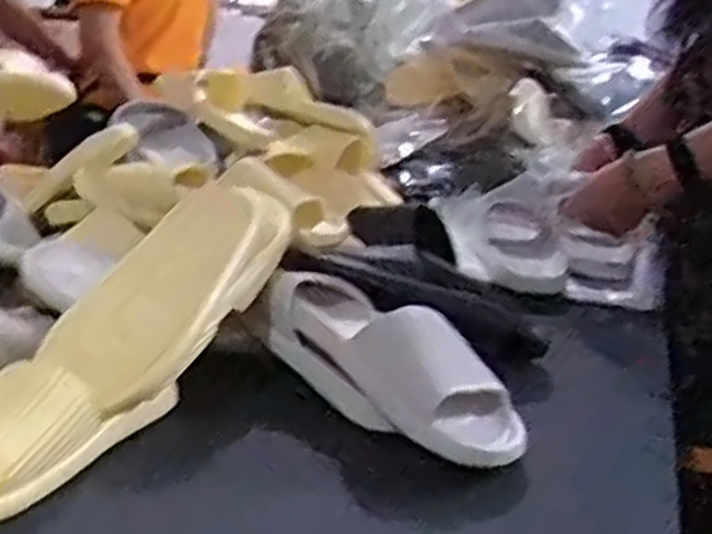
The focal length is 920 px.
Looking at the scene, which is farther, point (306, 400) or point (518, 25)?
point (518, 25)

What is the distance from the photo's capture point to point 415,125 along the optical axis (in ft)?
5.29

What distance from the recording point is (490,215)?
1.28 m

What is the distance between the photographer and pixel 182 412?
0.74 m

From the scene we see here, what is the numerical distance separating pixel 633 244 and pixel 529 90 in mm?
493

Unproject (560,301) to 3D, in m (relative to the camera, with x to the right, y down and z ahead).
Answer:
(0.246, 0.042, 1.121)

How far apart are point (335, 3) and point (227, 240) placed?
1412 millimetres

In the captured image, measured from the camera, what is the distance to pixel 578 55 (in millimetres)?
1676

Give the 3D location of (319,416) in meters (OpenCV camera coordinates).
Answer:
(-0.030, 0.122, 0.755)

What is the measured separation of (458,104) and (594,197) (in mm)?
611

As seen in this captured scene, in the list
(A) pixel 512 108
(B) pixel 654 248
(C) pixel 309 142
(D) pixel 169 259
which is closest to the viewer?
(D) pixel 169 259

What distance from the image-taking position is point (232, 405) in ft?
2.48

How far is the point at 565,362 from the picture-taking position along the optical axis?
88.6 centimetres

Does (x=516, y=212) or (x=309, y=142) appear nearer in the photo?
(x=516, y=212)

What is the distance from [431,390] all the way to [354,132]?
0.75 meters

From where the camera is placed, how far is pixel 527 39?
63.09 inches

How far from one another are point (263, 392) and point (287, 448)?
0.227 feet

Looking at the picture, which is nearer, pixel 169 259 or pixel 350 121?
pixel 169 259

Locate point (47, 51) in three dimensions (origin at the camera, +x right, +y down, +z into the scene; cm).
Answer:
(-58.1, -40.6, 172.2)

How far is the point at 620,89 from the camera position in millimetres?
1757

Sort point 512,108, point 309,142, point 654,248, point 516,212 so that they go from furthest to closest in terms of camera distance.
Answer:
point 512,108
point 309,142
point 516,212
point 654,248

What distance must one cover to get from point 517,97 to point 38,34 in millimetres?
899

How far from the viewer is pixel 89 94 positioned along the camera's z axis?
1.72 metres
